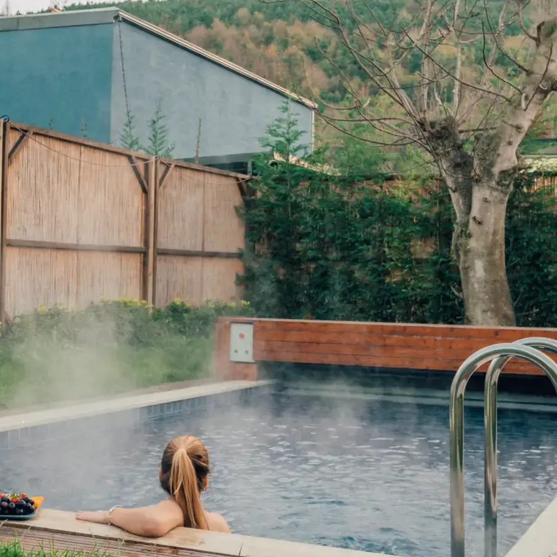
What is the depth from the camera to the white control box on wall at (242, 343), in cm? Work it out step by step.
Opposite edges: (241, 322), (241, 362)
Real span across the line of sight ≈ 43.0 cm
Span in pixels = 362 - 322 = 40 px
Focal length ≈ 960 px
Distance from the camera = focal length × real span / span in pixels = 960 × 43.0 / 40 = 1032.0 cm
